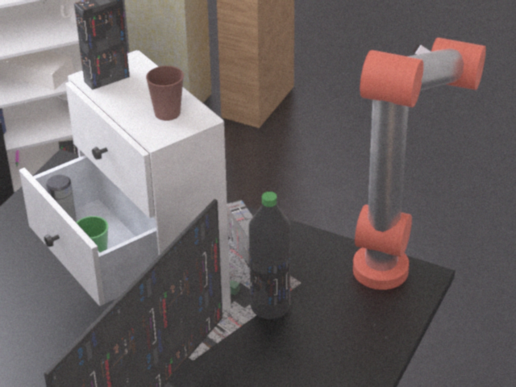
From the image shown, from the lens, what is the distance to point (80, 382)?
6.595ft

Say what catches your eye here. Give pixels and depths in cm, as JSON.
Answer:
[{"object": "box", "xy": [101, 42], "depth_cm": 233.3}]

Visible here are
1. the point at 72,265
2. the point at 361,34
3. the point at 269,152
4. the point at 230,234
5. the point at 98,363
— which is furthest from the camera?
the point at 361,34

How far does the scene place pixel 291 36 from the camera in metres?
4.768

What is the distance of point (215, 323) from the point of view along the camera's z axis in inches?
95.69

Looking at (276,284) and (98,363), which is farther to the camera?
(276,284)

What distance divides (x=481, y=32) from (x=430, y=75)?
3.003 meters

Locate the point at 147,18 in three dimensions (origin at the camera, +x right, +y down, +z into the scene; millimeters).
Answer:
(-430, -683, 4592)

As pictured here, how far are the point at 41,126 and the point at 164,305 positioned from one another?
2.040 meters

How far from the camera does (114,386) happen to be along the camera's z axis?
6.968ft

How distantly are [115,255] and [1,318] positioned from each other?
1.368 feet

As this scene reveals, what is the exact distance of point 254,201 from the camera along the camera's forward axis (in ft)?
14.312

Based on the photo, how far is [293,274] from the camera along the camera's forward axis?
268.6 centimetres

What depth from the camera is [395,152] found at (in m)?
2.416

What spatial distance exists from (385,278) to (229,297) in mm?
352

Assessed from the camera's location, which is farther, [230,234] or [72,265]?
[230,234]

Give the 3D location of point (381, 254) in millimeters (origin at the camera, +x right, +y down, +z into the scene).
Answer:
(275, 135, 2608)

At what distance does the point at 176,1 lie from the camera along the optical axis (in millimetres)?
4475
